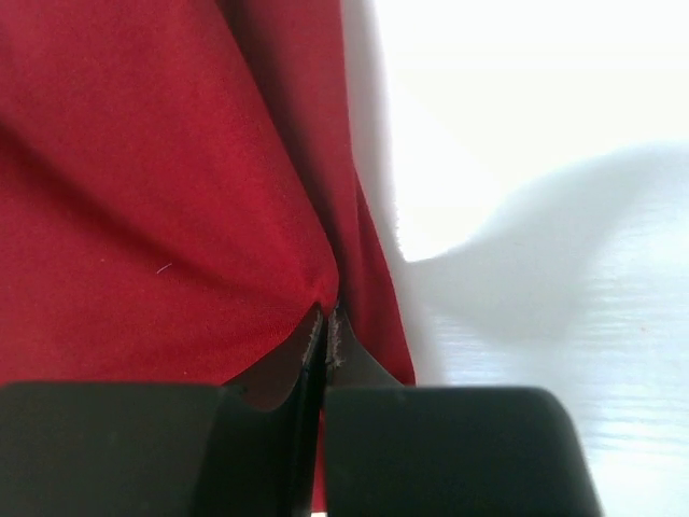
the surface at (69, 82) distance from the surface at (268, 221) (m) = 0.092
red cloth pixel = (163, 183)
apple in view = No.
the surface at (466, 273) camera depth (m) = 0.146
